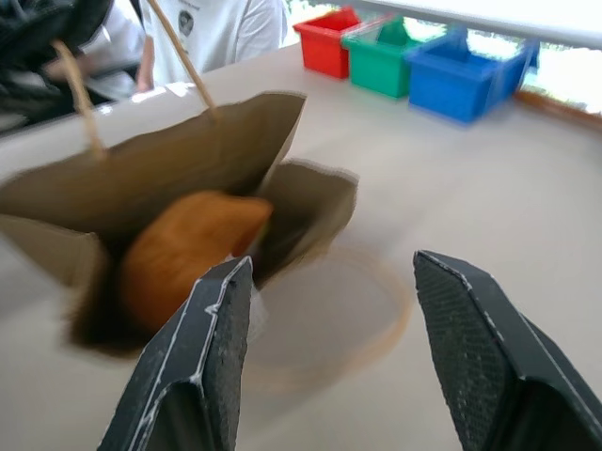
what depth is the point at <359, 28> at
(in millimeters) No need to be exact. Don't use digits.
Five hundred ninety-four millimetres.
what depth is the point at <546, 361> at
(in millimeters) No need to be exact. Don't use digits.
Sixty millimetres.
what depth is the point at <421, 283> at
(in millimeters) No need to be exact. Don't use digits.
Ninety-nine millimetres.
